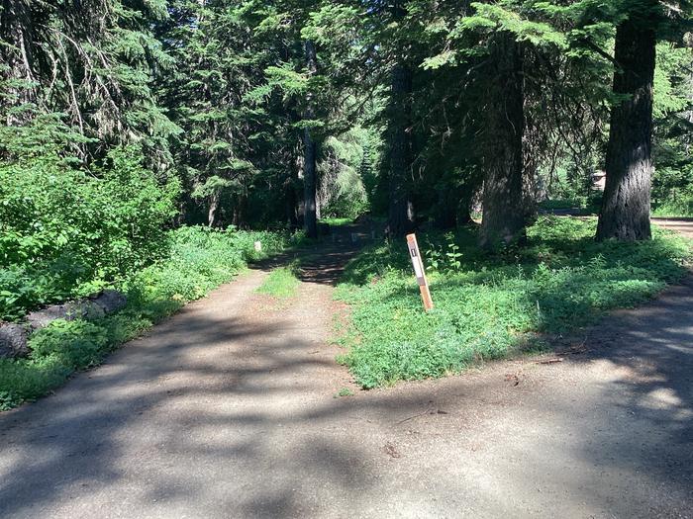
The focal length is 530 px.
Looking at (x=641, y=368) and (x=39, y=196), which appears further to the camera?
(x=39, y=196)

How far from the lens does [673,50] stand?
17.9 m

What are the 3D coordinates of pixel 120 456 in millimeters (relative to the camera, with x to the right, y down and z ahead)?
(-1898, 1653, 4426)

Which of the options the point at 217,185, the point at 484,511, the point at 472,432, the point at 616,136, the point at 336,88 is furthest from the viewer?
the point at 217,185

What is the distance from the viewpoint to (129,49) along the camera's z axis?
18219 millimetres

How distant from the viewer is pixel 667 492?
3.35 metres

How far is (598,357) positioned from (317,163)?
29.2 meters

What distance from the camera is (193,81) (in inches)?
1096

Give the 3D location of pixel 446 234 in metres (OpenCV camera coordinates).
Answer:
(3.36, -0.83, 17.64)

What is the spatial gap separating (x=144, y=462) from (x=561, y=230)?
12.6m

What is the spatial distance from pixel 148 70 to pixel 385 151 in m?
10.1

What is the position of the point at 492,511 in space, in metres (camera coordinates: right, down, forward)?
(0.92, 1.59, 3.32)

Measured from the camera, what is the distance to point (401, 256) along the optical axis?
1477 centimetres

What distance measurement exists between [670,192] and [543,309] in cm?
3040

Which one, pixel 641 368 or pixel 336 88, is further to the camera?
pixel 336 88

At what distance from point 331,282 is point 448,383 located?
963 cm

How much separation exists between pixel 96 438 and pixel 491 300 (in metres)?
5.35

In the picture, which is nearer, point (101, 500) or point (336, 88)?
point (101, 500)

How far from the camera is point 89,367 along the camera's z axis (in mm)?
7207

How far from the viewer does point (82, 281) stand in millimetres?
10234

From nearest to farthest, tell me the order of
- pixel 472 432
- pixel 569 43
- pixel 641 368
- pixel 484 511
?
pixel 484 511 < pixel 472 432 < pixel 641 368 < pixel 569 43

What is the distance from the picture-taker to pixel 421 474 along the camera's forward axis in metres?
3.82

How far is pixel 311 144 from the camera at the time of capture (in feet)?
97.0
